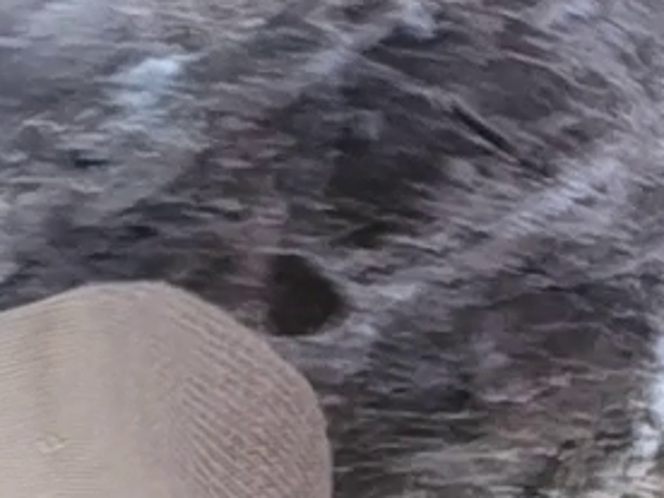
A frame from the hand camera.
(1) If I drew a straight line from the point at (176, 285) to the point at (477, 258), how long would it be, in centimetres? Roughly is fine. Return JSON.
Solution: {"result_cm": 6}
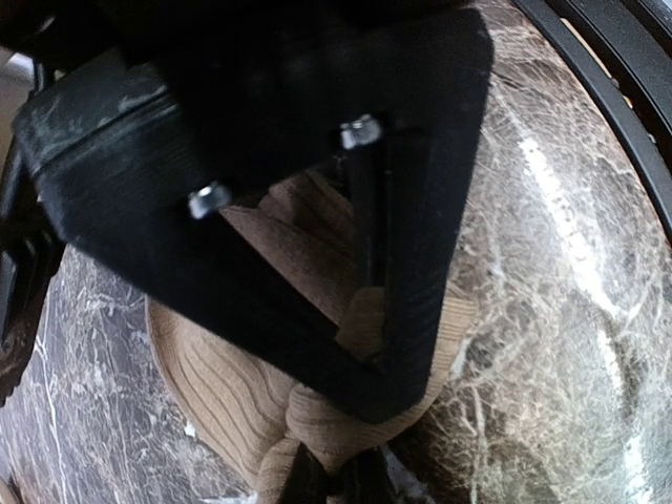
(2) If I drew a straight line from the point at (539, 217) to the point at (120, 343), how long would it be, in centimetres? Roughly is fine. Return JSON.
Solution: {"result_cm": 18}
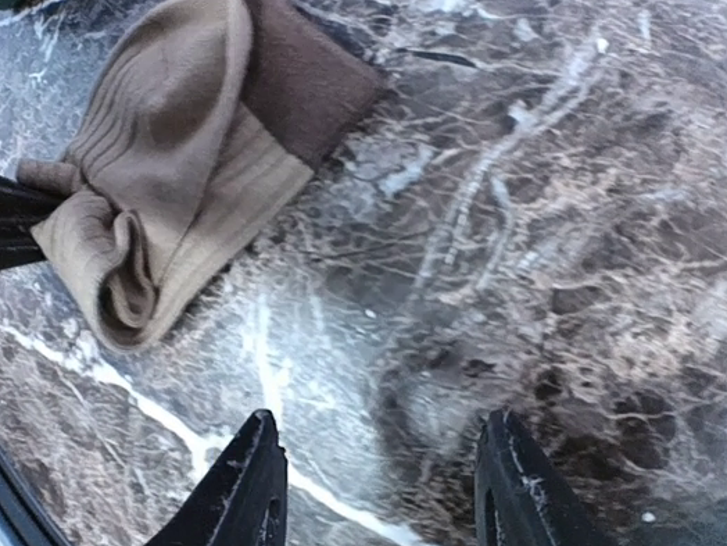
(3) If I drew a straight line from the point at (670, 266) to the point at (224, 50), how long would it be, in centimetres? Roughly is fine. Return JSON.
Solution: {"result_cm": 13}
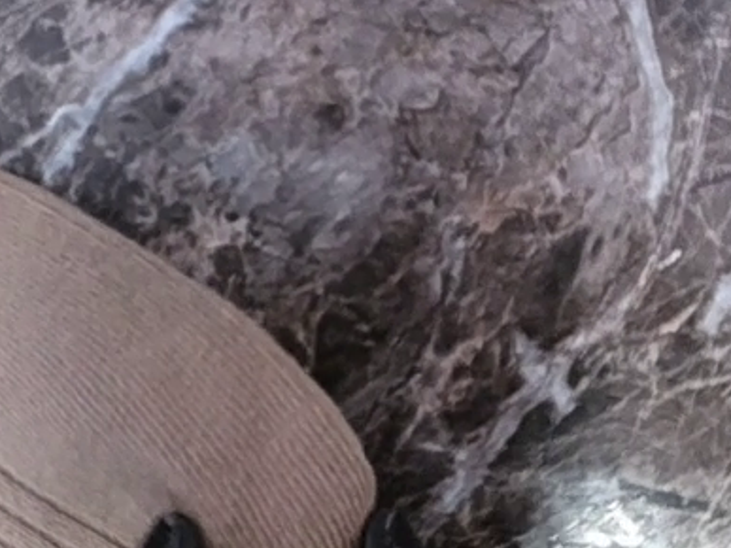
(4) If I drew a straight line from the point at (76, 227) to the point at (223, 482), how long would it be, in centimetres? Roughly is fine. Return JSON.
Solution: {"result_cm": 4}
